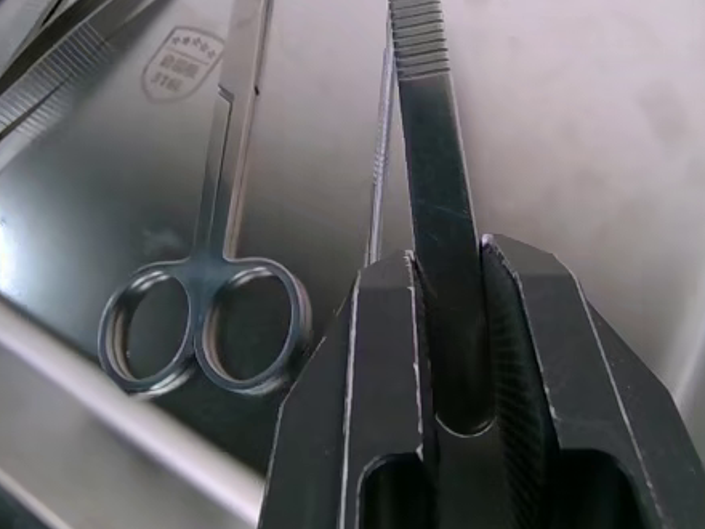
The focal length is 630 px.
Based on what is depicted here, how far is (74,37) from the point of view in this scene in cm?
16.9

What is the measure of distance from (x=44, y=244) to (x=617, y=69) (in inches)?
5.26

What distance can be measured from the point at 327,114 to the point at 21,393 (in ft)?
0.283

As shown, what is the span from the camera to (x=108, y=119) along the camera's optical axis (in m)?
0.158

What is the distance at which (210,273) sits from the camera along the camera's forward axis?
0.129 metres

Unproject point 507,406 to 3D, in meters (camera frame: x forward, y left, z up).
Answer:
(0.077, -0.019, -0.017)

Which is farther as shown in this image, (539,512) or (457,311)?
(457,311)

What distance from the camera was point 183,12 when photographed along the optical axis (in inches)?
6.62

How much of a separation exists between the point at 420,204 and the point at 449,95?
0.067 ft

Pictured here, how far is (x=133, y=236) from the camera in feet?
0.460

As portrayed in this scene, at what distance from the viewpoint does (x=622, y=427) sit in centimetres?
6.1

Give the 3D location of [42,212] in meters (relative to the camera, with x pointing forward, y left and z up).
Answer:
(0.151, 0.073, 0.012)

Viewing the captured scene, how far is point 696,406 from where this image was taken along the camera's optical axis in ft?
0.332

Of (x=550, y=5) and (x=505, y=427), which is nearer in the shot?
(x=505, y=427)

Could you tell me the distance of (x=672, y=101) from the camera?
123 millimetres

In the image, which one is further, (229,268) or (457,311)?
(229,268)

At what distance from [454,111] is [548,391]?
5.5 centimetres
